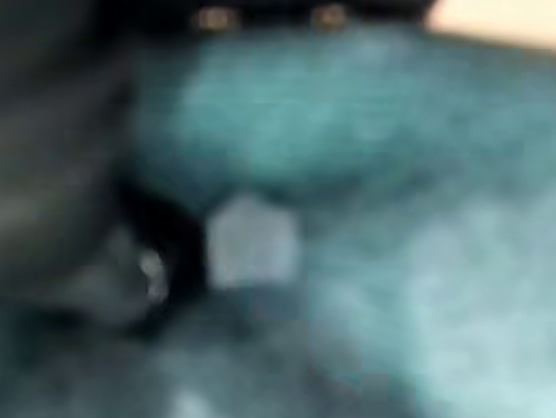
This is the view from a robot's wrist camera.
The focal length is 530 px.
Prompt: how far past pixel (39,129) is pixel (142,339), depth-wise
A rough figure will do. Reply in plain English.
Response: It's 32 millimetres farther away.

Prompt: the depth at pixel (504,258)? A rough figure will do. Reply in plain English.
Response: Somewhere near 79 millimetres.

Prompt: Depth of pixel (543,90) from the viewer? A rough figure will do. Reply in plain English.
Response: 82 millimetres, roughly.

Prompt: What's the straight distance from pixel (134,351) over to pixel (39,129)? A rough figure will do. Reply in plain English.
Response: I get 47 millimetres.

Prompt: Length of the straight line joining pixel (543,90) and pixel (142,339)? A rough figure will do. Reply in plain English.
Response: Roughly 75 millimetres in a straight line.

Prompt: Quick one: depth of pixel (343,224)? A rough figure will do. Reply in plain English.
Response: Close to 81 millimetres.

Prompt: distance camera pixel (173,176)
A rough figure will do. Reply in plain English.
Response: Estimated at 77 millimetres.

